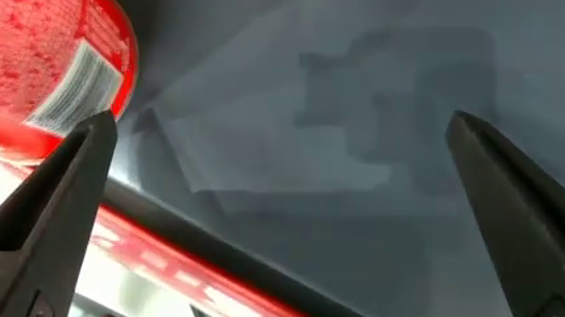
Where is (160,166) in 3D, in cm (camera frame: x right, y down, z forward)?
(-4.2, 0.3, 14.7)

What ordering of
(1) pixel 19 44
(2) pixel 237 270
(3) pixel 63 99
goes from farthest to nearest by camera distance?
(2) pixel 237 270 → (3) pixel 63 99 → (1) pixel 19 44

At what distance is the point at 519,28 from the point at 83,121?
0.157 metres

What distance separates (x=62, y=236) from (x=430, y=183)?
118 millimetres

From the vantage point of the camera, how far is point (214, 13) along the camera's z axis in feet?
0.516

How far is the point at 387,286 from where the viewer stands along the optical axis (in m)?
0.149

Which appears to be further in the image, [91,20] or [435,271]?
[435,271]

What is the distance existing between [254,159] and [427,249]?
0.065 meters

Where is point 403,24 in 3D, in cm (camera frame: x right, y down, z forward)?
(4.5, -5.0, 16.4)

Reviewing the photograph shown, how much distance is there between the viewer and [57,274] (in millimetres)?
87

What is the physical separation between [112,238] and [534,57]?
0.167 metres

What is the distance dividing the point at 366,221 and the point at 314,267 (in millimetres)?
24

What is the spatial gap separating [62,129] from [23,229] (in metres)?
0.039

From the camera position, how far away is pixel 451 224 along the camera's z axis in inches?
6.09

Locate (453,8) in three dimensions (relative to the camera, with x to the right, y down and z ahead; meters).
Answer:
(0.064, -0.056, 0.167)

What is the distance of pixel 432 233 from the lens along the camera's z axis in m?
0.153

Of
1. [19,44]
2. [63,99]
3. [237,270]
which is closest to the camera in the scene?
[19,44]

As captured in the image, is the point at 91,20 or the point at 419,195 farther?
the point at 419,195

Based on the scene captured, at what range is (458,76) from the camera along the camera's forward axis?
163 millimetres

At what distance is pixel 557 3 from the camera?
0.171 meters

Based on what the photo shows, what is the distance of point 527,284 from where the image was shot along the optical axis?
3.77 inches

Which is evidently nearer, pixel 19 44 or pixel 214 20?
pixel 19 44

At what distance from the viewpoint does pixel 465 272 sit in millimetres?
153
